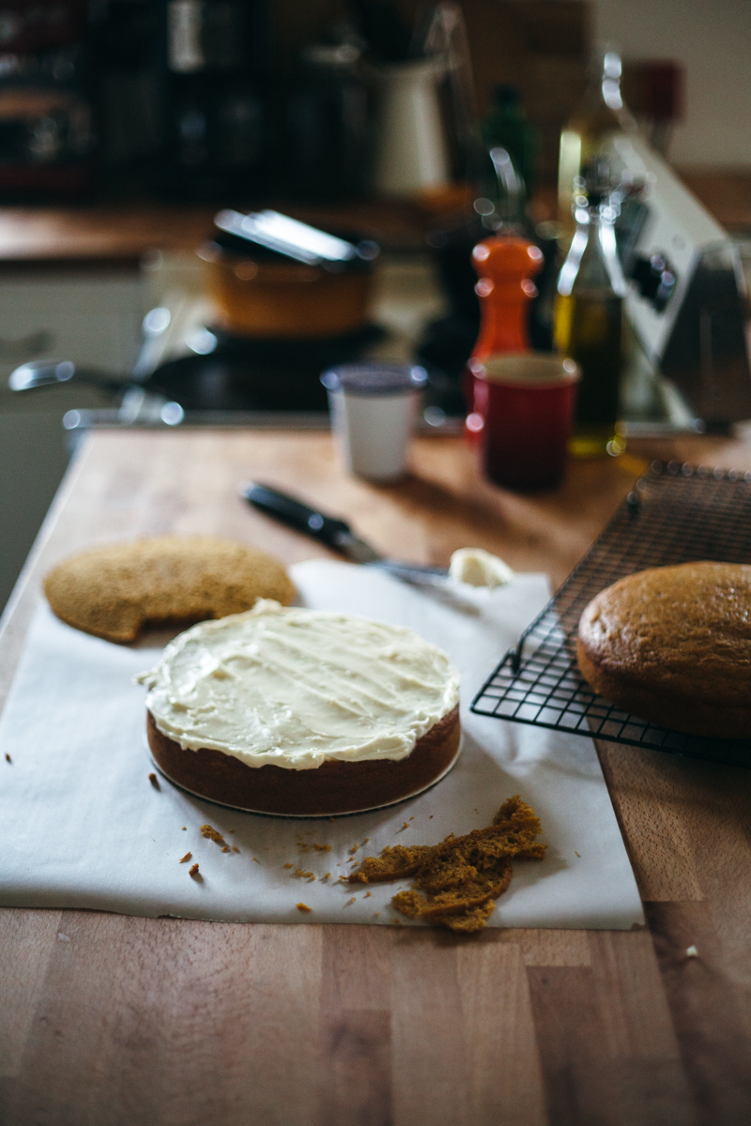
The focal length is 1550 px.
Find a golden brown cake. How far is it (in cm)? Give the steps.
Pixel: (303, 710)
Opposite edges: (147, 706), (458, 717)
Apparent size = sqrt((458 - 147)^2 + (717 - 706)^2) = 311 px
Physical size: about 20.0 cm
Distance = focal length * physical size / apparent size = 1550 * 20.0 / 311 = 99.7 cm
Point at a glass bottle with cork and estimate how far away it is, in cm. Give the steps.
Pixel: (593, 315)
Opposite edges: (593, 167), (593, 455)
Apparent size = 455 - 167 = 288 px
Physical size: about 25.2 cm
Distance = focal length * physical size / apparent size = 1550 * 25.2 / 288 = 135.6 cm
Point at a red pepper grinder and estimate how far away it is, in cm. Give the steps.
Pixel: (502, 303)
Opposite edges: (473, 433), (515, 237)
Apparent size = sqrt((515 - 473)^2 + (433 - 237)^2) = 200 px
Physical size: about 18.0 cm
Distance = focal length * physical size / apparent size = 1550 * 18.0 / 200 = 139.5 cm
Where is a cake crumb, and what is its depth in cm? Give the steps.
Pixel: (459, 869)
Opposite edges: (349, 880), (541, 831)
Apparent size = sqrt((541 - 349)^2 + (880 - 831)^2) = 198 px
Physical size: about 11.9 cm
Distance = focal length * physical size / apparent size = 1550 * 11.9 / 198 = 93.2 cm
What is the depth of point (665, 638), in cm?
101.8
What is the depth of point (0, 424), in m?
1.853
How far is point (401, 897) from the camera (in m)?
0.915
